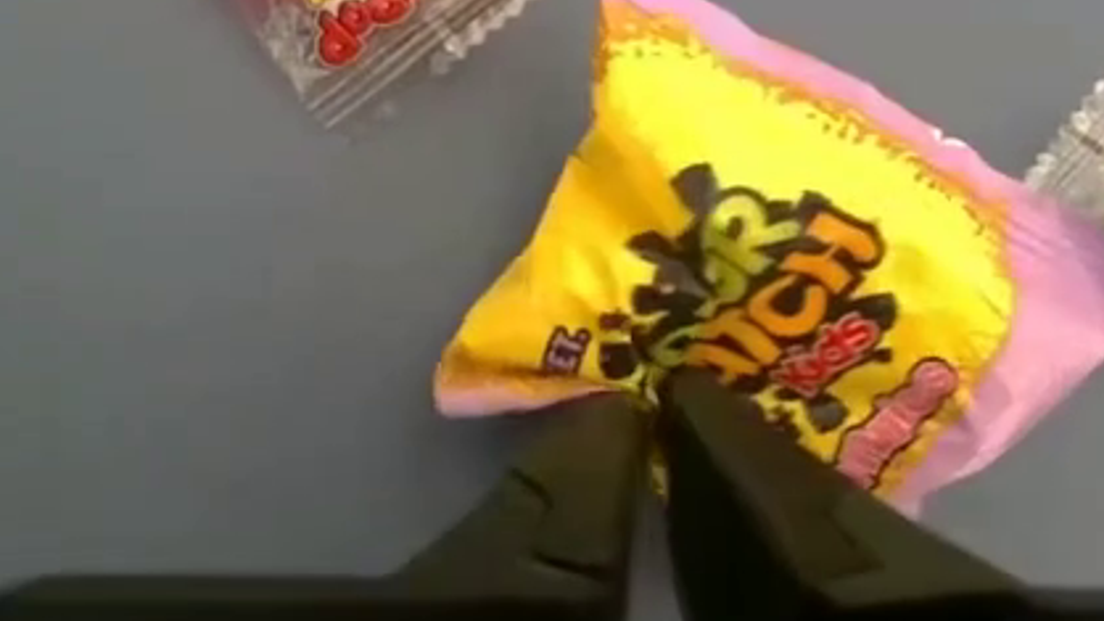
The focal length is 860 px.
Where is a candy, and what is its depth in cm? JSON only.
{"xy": [783, 244], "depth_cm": 9.3}
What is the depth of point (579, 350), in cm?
9.6
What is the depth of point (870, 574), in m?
0.059
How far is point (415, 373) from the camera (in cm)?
10.7
